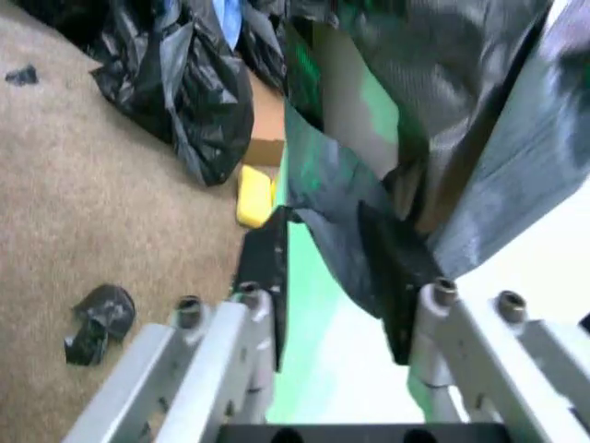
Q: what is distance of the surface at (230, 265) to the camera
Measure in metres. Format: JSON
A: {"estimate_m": 0.553}
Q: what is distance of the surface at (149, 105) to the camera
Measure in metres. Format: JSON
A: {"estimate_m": 0.545}
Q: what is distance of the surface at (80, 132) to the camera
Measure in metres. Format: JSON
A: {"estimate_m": 0.529}
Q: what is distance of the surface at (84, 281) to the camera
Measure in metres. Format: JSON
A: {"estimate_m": 0.421}
